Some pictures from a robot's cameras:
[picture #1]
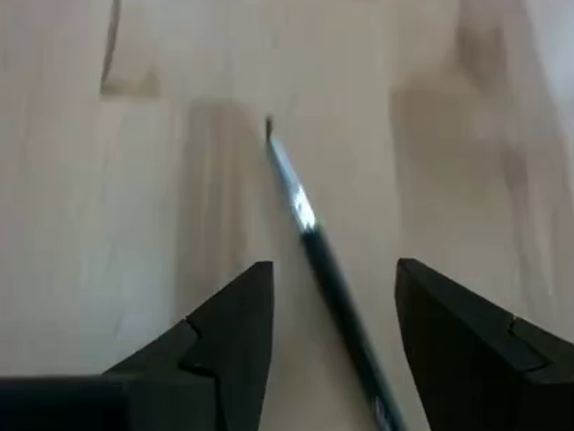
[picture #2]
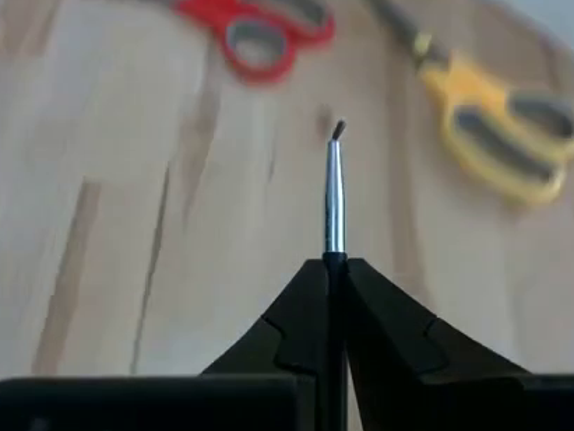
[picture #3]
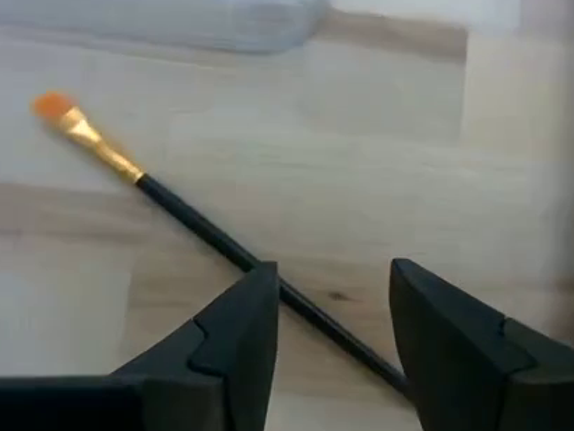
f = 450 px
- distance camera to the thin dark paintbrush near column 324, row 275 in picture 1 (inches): 5.1
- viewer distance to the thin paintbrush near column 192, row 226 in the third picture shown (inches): 6.1
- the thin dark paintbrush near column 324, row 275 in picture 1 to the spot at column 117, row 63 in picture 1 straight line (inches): 3.5
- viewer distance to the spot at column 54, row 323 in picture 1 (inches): 4.7
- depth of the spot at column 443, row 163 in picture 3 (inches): 6.2
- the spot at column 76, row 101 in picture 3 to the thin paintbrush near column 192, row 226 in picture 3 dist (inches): 2.4
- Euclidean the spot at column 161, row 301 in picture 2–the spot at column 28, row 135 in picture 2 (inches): 4.9
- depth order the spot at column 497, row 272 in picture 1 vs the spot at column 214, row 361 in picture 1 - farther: spot at column 497, row 272 in picture 1
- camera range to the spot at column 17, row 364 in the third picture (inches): 6.1
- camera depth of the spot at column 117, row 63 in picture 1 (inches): 5.5
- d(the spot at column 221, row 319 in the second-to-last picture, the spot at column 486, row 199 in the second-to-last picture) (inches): 6.0
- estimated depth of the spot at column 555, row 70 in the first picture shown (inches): 6.2
